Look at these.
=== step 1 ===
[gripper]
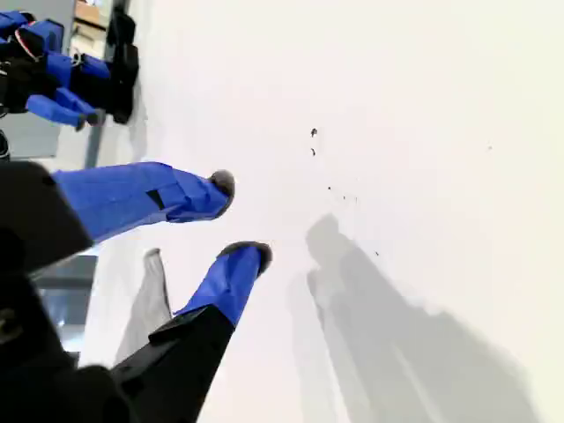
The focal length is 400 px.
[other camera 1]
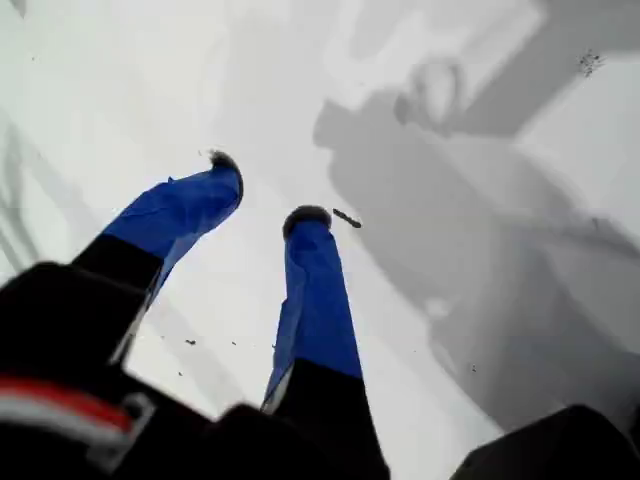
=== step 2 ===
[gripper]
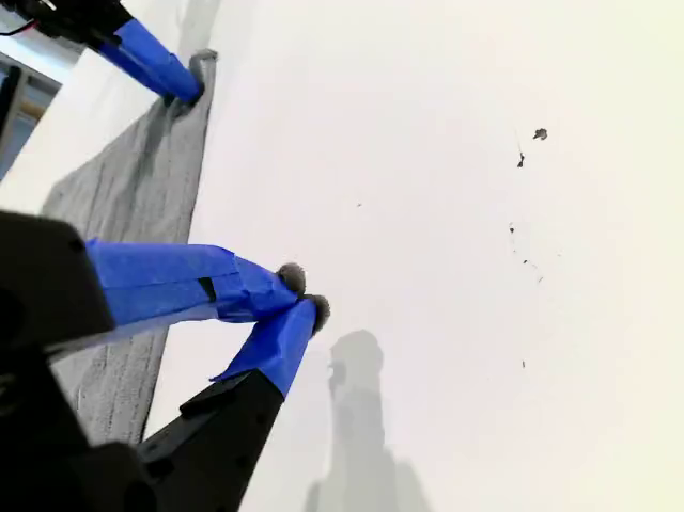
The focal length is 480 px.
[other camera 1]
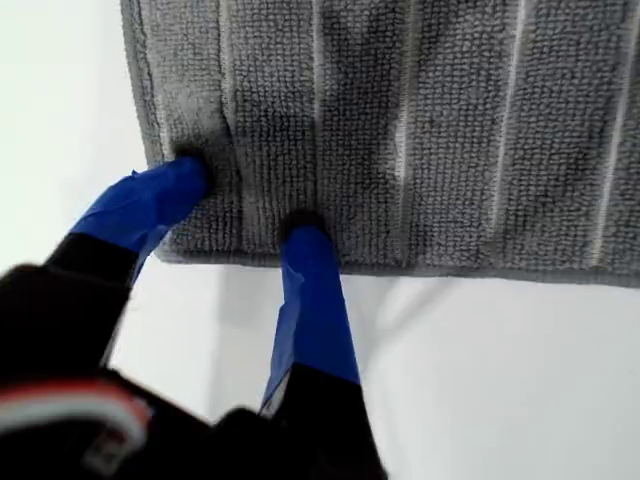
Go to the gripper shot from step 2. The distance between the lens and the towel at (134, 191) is 312 millimeters.
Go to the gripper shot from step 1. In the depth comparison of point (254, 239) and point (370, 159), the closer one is point (370, 159).
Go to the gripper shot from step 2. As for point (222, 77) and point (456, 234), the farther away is point (222, 77).
